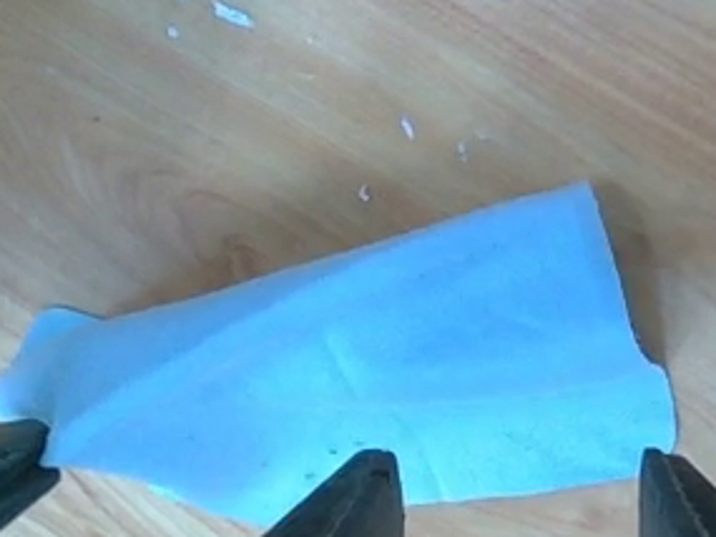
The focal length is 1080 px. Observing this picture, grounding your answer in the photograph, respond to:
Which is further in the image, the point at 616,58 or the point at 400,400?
the point at 400,400

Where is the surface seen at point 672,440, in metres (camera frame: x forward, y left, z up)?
(0.190, -0.057, -0.031)

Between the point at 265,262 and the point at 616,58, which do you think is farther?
the point at 265,262

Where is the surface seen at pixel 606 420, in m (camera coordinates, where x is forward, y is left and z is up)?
(0.194, -0.046, -0.028)

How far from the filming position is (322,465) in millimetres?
219

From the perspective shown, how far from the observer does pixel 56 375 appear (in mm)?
229

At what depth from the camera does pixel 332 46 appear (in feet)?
0.643

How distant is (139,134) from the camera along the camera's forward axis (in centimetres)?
22.2

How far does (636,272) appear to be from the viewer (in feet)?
0.602

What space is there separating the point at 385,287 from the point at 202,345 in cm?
3.9

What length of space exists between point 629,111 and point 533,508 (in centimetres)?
8.2

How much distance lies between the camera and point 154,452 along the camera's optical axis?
218 millimetres

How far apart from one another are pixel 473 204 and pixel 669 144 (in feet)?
0.123

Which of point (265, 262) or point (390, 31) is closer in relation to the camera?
point (390, 31)

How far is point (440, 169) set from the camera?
7.66 inches

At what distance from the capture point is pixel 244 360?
0.211m

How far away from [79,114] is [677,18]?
0.395 feet

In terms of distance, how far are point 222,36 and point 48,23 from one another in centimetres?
3.8

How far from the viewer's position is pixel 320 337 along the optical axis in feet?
0.676

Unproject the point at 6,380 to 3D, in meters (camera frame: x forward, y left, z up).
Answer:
(0.241, 0.074, -0.024)

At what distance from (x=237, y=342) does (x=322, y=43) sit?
58 millimetres
